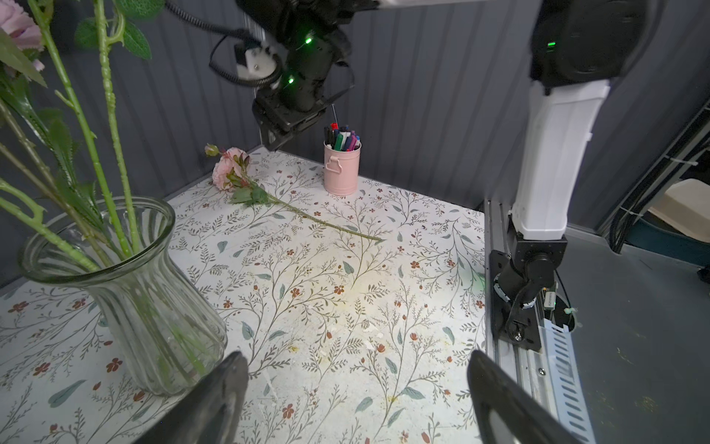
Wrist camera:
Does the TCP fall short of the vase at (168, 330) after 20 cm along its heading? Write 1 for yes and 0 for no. 0
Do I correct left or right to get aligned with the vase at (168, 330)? I'd say left.
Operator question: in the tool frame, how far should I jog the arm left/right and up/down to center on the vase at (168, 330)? Go 18.5 cm to the left and 11.4 cm down.
